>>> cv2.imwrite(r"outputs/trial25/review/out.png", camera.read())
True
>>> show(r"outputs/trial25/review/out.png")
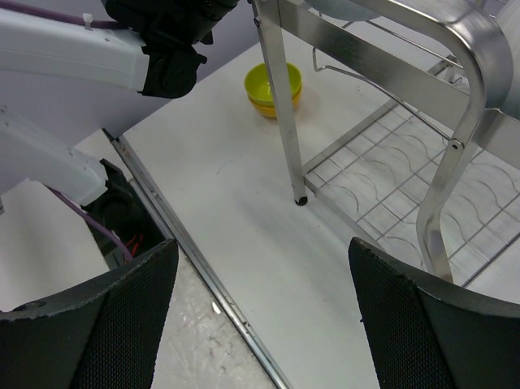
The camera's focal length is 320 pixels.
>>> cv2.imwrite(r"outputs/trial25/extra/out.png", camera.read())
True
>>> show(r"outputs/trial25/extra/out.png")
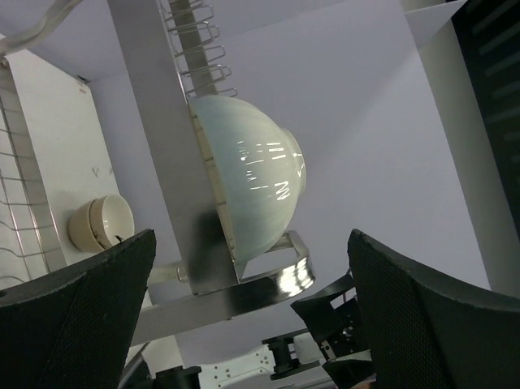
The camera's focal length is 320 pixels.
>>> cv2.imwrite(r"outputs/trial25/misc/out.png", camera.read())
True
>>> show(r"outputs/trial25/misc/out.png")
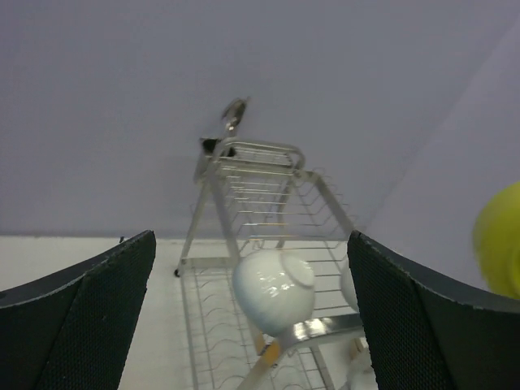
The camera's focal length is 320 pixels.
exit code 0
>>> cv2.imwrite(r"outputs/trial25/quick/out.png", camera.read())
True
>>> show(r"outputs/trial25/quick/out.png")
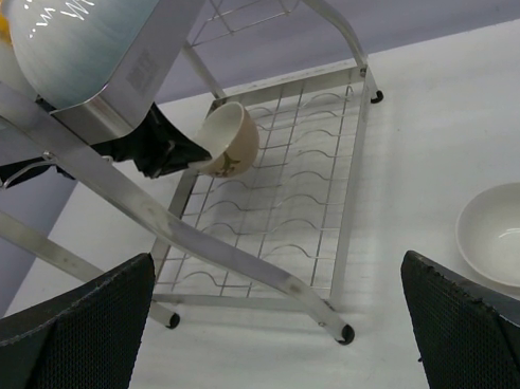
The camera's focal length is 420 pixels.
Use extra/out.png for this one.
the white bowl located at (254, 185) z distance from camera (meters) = 0.174
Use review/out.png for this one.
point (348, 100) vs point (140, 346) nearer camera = point (140, 346)
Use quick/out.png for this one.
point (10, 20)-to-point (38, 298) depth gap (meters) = 0.553
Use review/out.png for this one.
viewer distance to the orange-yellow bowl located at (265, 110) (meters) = 0.635
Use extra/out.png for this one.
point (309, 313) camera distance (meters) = 0.467
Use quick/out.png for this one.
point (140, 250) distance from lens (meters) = 0.724
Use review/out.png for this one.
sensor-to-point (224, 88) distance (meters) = 0.755
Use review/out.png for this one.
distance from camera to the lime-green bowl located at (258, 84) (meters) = 0.665
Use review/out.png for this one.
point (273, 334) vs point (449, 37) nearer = point (449, 37)
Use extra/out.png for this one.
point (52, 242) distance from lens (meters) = 0.527
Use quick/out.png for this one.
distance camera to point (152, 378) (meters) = 0.560
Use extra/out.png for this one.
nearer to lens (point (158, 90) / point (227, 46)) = point (158, 90)
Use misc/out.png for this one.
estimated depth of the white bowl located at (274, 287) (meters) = 0.370
